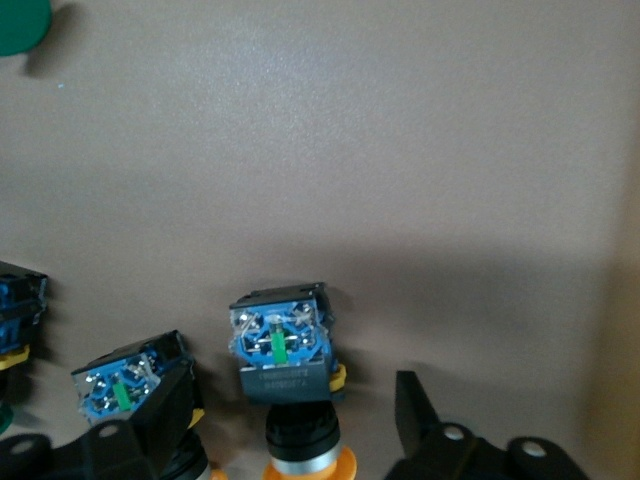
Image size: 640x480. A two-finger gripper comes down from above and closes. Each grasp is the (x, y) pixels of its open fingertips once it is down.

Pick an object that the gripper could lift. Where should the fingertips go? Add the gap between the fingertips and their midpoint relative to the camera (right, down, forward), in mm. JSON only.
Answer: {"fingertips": [[217, 297], [377, 379]], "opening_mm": 75, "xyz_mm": [-11, 40, 162]}

